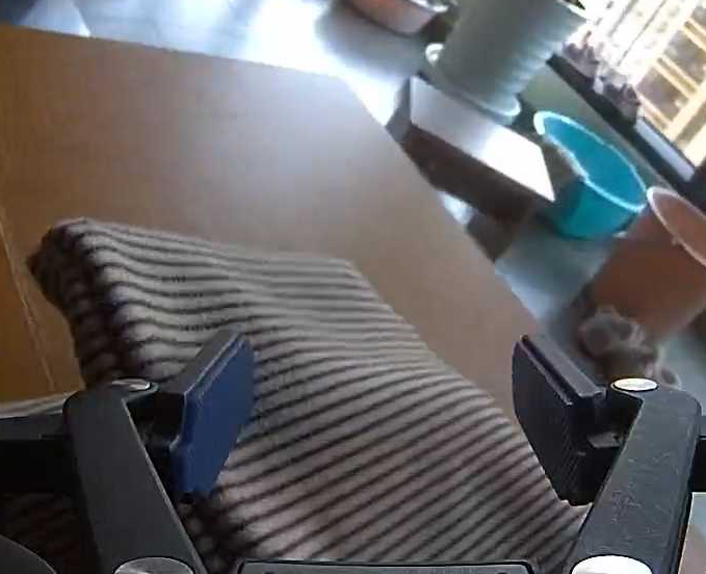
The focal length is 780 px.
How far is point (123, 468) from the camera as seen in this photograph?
0.09m

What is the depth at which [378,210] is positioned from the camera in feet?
1.50

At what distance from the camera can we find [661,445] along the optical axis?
0.292ft

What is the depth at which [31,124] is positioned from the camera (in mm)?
332

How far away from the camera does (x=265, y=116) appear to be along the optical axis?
464 millimetres

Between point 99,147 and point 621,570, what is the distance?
13.04 inches

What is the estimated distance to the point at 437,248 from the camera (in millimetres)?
463

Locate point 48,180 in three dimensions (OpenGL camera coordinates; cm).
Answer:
(-13.1, 4.2, -31.4)

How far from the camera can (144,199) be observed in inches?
13.50

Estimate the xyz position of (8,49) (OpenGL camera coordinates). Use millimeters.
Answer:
(-180, 117, -361)

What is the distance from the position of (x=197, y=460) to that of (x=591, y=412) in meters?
0.06

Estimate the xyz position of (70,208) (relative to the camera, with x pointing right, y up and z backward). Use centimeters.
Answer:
(-11.8, 3.0, -31.0)

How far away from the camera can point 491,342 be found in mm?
420

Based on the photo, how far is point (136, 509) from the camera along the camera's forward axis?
7.8 cm
